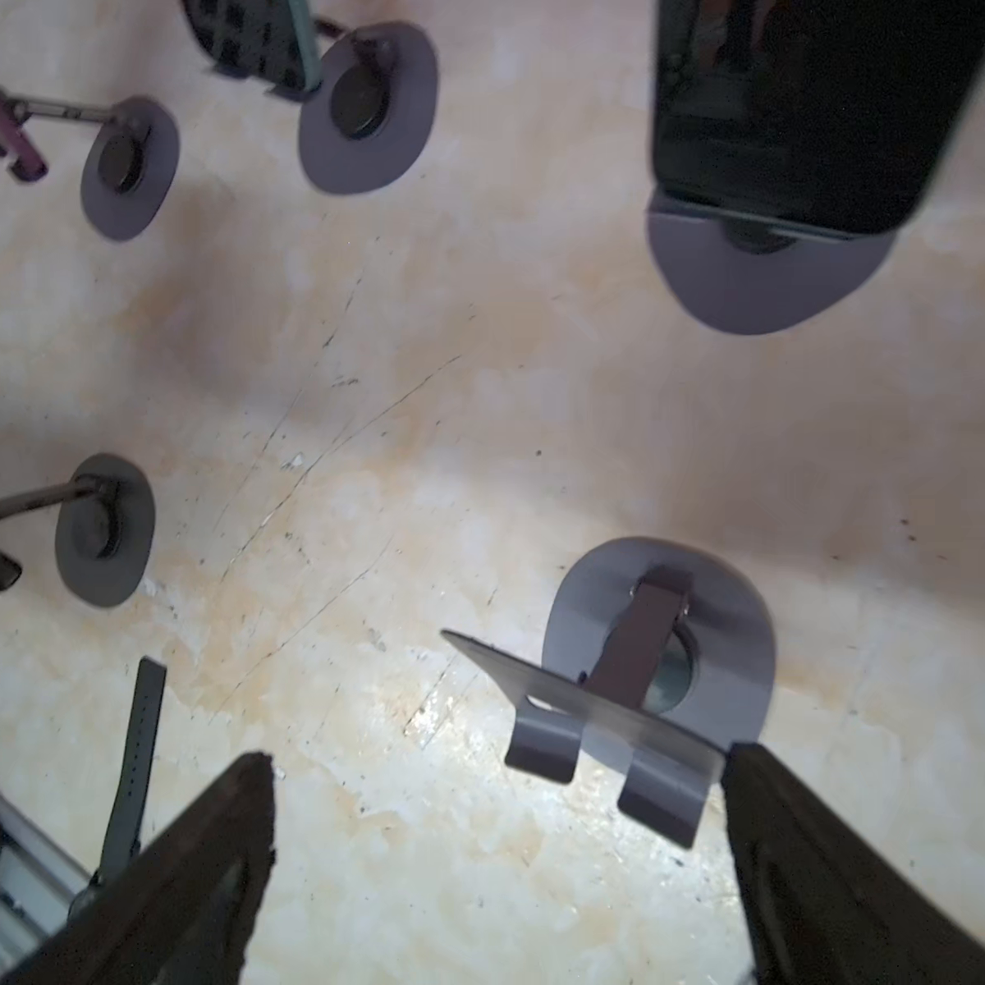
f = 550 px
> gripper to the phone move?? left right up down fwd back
7cm to the right, 10cm up, 9cm forward
